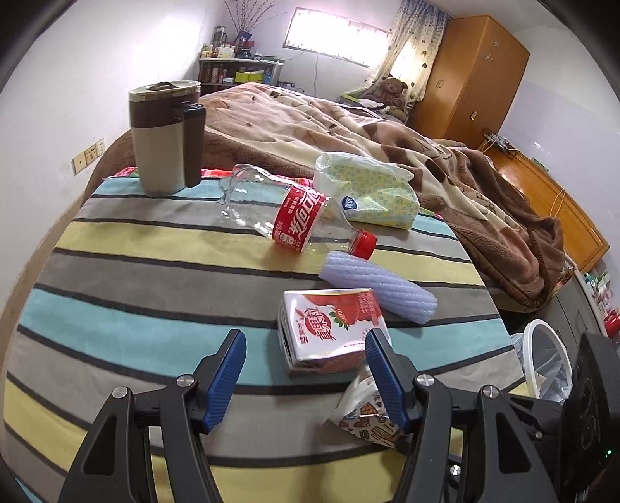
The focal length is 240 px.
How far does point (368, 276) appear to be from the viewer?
196 mm

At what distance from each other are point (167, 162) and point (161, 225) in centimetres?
6.7

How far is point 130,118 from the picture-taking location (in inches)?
6.33

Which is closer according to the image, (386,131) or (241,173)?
(241,173)

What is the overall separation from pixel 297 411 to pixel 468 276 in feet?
0.977

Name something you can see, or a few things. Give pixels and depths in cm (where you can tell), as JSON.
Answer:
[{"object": "yellow tissue pack", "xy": [372, 193], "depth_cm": 27.9}, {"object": "empty red-labelled bottle", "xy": [294, 220], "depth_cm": 19.6}, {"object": "carton", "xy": [329, 328], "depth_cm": 14.8}, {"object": "wrapper", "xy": [364, 418], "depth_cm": 11.7}, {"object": "lilac foam roll", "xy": [380, 286], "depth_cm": 19.5}, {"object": "lined white bin", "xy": [542, 359]}]

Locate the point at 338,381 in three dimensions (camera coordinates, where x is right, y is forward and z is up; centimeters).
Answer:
(2.2, 15.9, -8.0)

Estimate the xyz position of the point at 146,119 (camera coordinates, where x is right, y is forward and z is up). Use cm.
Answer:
(-16.1, 15.9, 15.1)

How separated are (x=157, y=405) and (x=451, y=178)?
102.9cm

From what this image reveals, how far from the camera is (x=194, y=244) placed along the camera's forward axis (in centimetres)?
20.6

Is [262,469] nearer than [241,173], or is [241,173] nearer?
[262,469]

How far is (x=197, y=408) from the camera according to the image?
6.6 centimetres

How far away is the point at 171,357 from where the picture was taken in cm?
13.7

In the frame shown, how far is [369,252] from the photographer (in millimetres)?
213

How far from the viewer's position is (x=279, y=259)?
8.73 inches

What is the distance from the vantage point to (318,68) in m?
1.753

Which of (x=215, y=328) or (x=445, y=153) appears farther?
(x=445, y=153)

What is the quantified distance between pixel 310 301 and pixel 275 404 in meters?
0.074
